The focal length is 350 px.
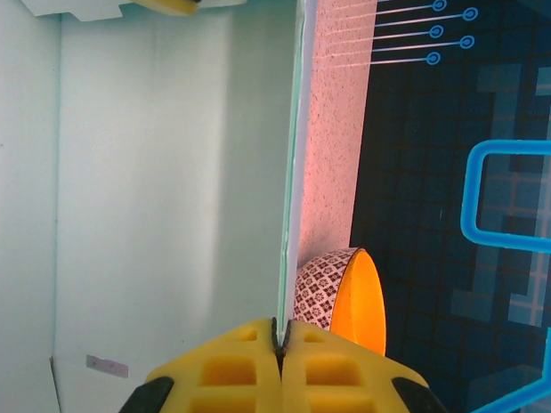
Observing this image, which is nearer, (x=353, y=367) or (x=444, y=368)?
(x=353, y=367)

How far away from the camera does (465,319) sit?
1.445 feet

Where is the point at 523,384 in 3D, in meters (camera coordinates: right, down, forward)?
(0.297, 0.212, 0.409)

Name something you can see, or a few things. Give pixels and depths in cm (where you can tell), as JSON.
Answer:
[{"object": "thin upright wall", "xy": [291, 171]}, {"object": "bowl", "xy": [346, 300], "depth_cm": 27.6}]

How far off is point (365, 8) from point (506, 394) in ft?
1.71

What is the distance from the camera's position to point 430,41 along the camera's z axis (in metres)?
0.48

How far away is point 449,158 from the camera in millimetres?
458

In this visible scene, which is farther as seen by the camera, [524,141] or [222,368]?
[524,141]

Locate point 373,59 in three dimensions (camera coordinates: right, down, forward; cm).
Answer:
(14.3, -21.6, 50.9)

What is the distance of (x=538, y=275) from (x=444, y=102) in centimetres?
24.4

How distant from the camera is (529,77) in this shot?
16.66 inches

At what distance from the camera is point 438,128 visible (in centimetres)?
46.6

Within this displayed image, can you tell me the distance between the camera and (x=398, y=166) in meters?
0.49

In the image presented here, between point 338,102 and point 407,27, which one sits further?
point 407,27

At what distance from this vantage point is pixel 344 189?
0.47 meters

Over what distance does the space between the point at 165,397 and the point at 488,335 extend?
48.6 cm

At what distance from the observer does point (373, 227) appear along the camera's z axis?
49.9 centimetres
